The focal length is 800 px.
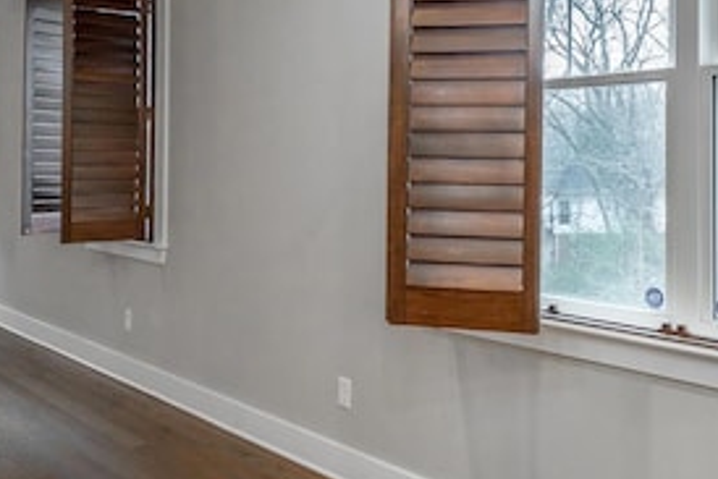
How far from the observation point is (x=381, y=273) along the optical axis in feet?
9.64

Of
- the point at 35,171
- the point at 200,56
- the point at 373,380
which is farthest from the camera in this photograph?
the point at 35,171

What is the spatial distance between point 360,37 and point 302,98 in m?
0.44

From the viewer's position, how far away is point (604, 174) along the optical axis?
7.42ft

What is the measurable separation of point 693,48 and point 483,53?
568 millimetres

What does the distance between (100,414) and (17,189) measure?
240cm

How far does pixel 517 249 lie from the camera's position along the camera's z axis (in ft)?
7.25

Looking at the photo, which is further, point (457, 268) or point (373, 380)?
point (373, 380)

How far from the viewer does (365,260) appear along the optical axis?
301 cm

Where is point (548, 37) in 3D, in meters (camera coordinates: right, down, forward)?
(0.59, -0.62, 2.35)

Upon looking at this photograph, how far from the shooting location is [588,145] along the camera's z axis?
2.30 metres

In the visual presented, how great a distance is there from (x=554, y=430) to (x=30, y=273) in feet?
14.6

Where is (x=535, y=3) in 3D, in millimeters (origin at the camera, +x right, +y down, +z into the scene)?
(485, -644, 2076)

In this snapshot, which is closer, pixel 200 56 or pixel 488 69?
pixel 488 69

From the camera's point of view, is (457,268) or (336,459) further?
(336,459)

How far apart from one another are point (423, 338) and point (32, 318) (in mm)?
3850

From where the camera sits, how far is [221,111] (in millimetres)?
3810

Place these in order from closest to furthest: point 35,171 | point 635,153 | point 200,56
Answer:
point 635,153, point 200,56, point 35,171

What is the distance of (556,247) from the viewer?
2.43 m

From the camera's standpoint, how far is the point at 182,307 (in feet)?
13.8

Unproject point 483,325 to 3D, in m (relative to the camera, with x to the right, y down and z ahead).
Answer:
(0.36, 0.24, 2.26)

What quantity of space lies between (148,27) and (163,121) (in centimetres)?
51

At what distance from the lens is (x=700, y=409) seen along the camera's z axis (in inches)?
78.2
